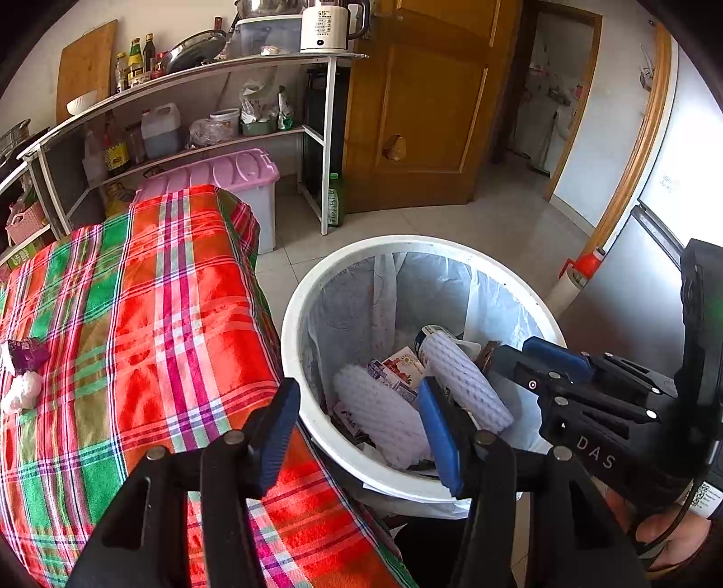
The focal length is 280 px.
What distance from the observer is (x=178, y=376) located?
0.515 feet

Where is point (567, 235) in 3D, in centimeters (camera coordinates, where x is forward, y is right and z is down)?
(151.4, 149.1, -53.6)

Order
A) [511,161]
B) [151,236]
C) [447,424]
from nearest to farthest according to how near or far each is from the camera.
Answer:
[447,424] < [151,236] < [511,161]

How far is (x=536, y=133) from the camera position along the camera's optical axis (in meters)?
2.156

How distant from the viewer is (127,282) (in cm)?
20.1

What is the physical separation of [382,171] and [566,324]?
37.13 inches

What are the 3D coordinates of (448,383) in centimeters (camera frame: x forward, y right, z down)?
(23.6, 8.2, 6.5)

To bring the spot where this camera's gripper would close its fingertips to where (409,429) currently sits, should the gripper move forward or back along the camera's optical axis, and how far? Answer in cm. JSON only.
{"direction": "forward", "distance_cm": 5.2}

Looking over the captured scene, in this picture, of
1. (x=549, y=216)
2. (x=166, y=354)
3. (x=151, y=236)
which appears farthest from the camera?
(x=549, y=216)

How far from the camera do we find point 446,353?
0.802 feet

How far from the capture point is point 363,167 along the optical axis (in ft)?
3.497

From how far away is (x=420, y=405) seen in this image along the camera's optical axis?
0.376 ft

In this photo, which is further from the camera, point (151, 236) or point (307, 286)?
point (151, 236)

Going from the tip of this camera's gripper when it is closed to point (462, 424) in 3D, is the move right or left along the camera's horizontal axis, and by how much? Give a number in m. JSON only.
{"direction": "right", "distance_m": 0.035}

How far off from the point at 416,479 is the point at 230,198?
0.438 meters

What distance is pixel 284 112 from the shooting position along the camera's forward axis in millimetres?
871

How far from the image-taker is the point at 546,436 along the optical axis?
0.287ft

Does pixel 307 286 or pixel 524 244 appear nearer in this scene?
pixel 307 286

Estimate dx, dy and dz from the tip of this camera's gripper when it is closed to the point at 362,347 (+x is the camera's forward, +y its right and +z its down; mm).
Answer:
(181, 6, 6)

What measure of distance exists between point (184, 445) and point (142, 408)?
0.139 ft

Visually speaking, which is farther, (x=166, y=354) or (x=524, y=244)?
(x=524, y=244)

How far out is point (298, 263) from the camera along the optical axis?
0.986 meters

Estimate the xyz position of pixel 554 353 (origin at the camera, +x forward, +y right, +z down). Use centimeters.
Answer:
(15.1, 13.1, 2.8)

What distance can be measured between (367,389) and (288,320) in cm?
8.3

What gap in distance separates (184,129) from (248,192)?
1.757 feet

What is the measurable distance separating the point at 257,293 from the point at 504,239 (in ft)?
4.554

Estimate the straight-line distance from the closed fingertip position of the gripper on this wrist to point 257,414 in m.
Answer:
0.055
